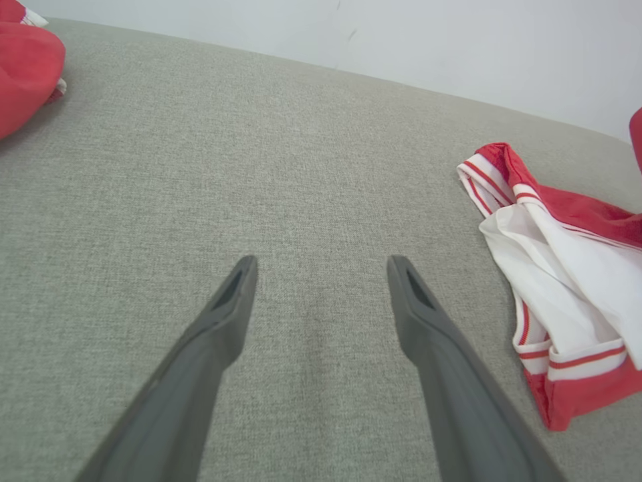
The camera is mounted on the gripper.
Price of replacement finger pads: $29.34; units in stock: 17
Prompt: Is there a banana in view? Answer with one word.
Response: No

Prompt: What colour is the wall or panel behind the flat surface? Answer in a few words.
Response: White or pale grey

Prompt: What depth would a depth sensor at the camera report for the point at (x=23, y=39)?
Response: 7.2 inches

Prompt: camera to the point at (x=488, y=242) distance pls
Response: 8.7 inches

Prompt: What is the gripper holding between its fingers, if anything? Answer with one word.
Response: Nothing

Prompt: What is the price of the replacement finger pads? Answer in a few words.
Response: $29.34

Prompt: Distance of the garment @ (x=588, y=287) from the lens?
Response: 7.4 inches

